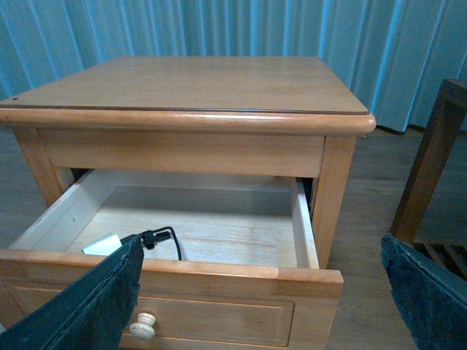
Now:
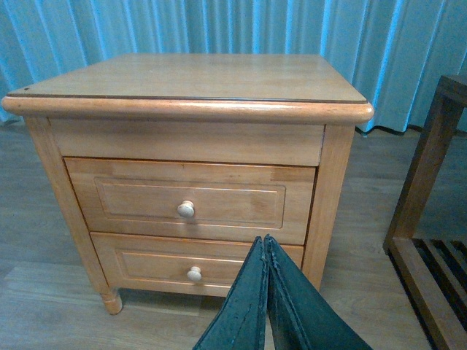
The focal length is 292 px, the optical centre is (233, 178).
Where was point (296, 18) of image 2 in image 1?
[295, 17]
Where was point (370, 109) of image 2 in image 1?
[372, 121]
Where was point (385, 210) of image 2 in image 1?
[385, 213]
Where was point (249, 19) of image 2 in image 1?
[246, 18]
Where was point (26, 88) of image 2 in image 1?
[15, 98]
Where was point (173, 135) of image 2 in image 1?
[168, 147]
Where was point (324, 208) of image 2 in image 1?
[324, 220]
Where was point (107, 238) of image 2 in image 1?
hidden
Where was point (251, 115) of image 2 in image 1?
[248, 127]
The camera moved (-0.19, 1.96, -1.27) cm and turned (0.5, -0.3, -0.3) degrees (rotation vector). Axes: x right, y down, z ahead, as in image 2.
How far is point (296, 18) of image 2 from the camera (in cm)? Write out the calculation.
Same point in image 1: (295, 17)
Lens distortion: small
Without the rotation = (295, 17) rotated by (-0.5, 0.3, 0.3) degrees = (297, 20)
Disparity in y = 20 - 18 = 2 px, too small to triangulate
Estimated depth ≈ 131.1 cm
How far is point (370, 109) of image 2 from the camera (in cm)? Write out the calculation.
Same point in image 1: (372, 121)
Lens distortion: small
Without the rotation = (372, 121) rotated by (-0.5, 0.3, 0.3) degrees = (374, 124)
Disparity in y = 124 - 109 = 15 px
Pixels from centre = 124 - 178 = -54 px
Depth = (focal length · move down - pixels from centre · move ahead) / disparity = (292 · 1.96 - (-54) · (-1.27)) / 15 = (572.32 - 68.58) / 15 = 503.74 / 15 = 33.6 cm
